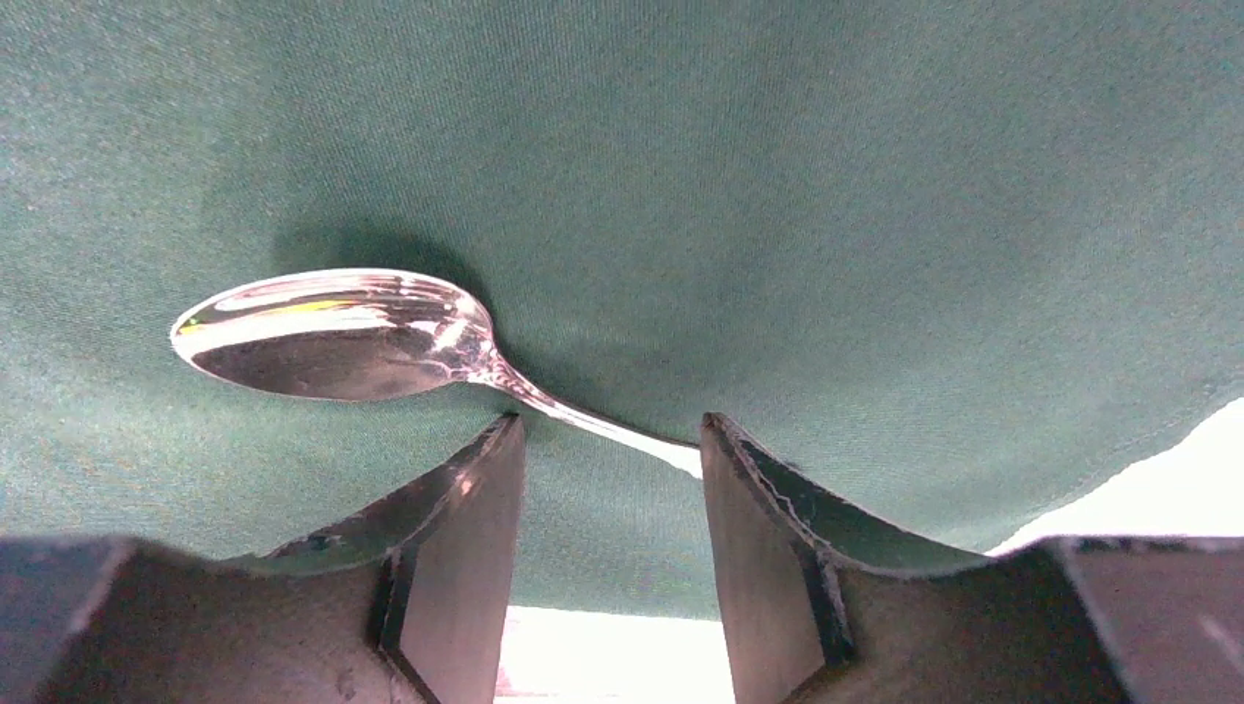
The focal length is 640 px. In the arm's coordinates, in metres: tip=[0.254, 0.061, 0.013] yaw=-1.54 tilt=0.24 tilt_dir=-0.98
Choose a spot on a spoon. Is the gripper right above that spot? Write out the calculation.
Spoon: pixel (339, 333)
Going straight down, the gripper lands at: (610, 417)
Error right in the image ≈ -0.048 m
Error up in the image ≈ 0.043 m
Image right, in the arm's axes = (cos(yaw), sin(yaw)) = (cos(-1.54), sin(-1.54)) = (0.031, -1.000)
Image up, in the arm's axes = (-sin(yaw), cos(yaw)) = (1.000, 0.031)
Move = error right * image right + error up * image up = -0.048 * (0.031, -1.000) + 0.043 * (1.000, 0.031) = (0.042, 0.049) m
Goal = tip + move = (0.254, 0.061) + (0.042, 0.049) = (0.296, 0.110) m
Length of the move = sqrt(0.042^2 + 0.049^2) = 0.065 m
Lined up (within 0.02 m)? 0.065 >= 0.02, so no
